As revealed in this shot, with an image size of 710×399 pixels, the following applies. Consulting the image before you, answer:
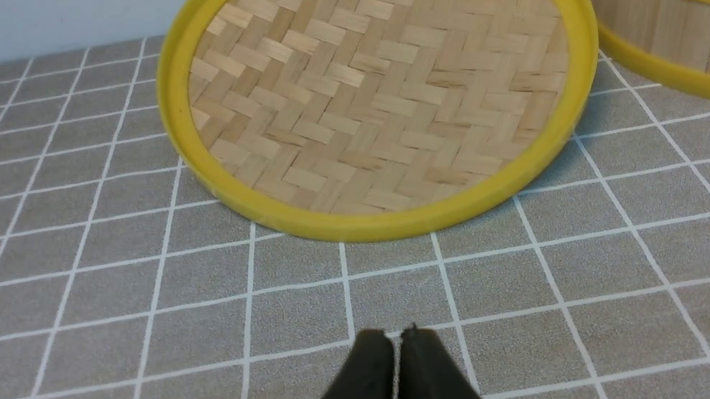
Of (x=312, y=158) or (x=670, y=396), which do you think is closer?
(x=670, y=396)

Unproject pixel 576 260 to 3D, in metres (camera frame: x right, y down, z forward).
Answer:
(0.107, 0.029, 0.309)

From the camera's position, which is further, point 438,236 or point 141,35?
point 141,35

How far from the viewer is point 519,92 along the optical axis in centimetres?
37.5

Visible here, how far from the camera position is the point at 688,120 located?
37.9 centimetres

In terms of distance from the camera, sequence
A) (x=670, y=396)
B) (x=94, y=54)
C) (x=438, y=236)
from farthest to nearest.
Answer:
(x=94, y=54) → (x=438, y=236) → (x=670, y=396)

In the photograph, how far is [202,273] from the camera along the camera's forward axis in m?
0.336

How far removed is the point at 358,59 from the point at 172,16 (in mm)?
225

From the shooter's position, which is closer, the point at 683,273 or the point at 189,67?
the point at 683,273

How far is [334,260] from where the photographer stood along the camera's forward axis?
0.331m

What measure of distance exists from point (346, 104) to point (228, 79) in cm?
7.8

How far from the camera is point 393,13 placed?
1.426ft

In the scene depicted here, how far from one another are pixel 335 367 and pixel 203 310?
0.250 ft

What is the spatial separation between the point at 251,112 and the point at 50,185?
13.5 centimetres

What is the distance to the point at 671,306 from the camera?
28.2 cm

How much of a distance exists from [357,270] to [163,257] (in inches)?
4.19

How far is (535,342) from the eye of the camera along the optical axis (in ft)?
0.907

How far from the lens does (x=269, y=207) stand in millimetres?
351

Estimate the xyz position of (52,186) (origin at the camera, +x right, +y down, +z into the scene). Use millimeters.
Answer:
(-187, -8, 414)

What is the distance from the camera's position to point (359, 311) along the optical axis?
303 mm

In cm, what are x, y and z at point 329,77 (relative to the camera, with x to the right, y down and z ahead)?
(-1.6, -7.7, 41.4)

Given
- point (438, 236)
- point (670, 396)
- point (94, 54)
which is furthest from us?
point (94, 54)

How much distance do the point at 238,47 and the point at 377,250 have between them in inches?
7.07
